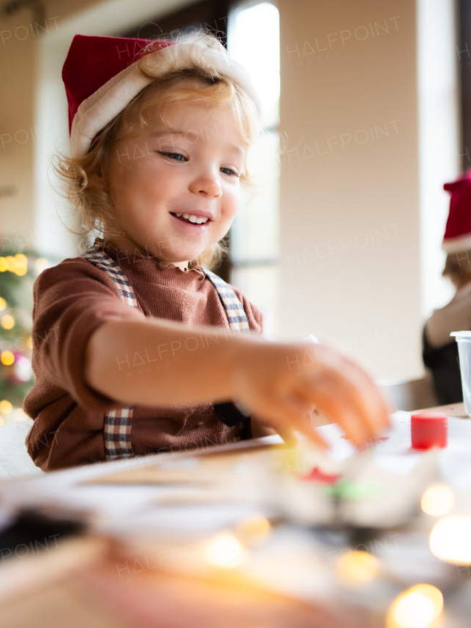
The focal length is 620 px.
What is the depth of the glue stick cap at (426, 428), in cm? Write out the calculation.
Opposite edges: (428, 412), (428, 449)
Real span ≈ 3.0 cm
Span in pixels = 449 - 412 = 37 px
Distance = focal length × real span / span in pixels = 620 × 3.0 / 37 = 50.3 cm
